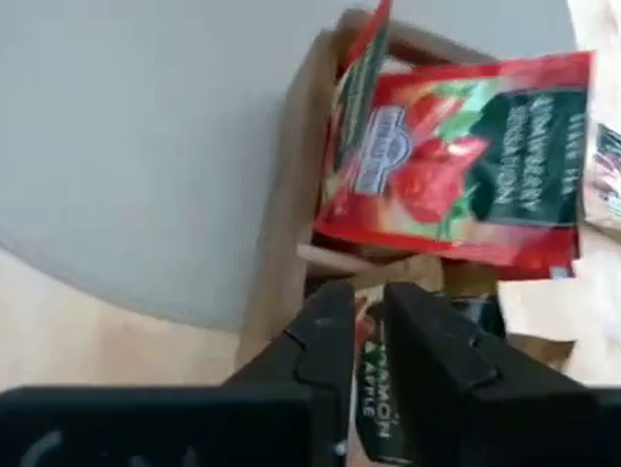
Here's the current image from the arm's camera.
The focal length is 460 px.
If I'm looking through this camera, how far away is the orange-yellow sachet seen at <374, 383> (centimeters)? Round it. Digits only. 11
